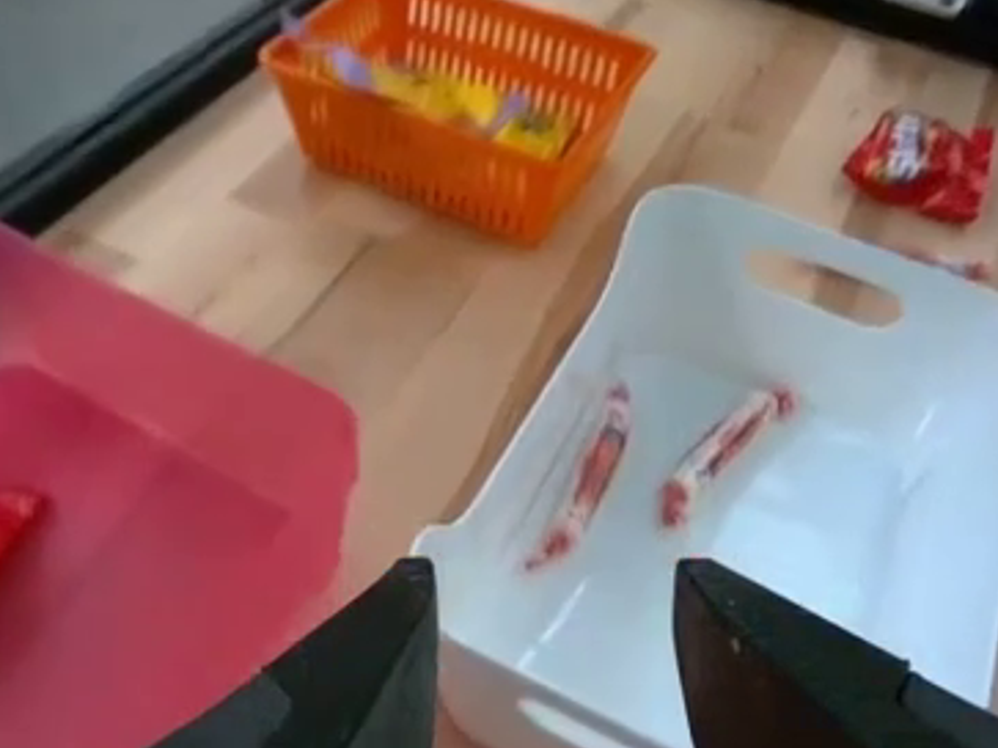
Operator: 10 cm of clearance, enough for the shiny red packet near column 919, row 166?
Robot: yes
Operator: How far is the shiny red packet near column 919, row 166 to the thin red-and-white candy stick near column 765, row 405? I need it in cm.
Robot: 18.7 cm
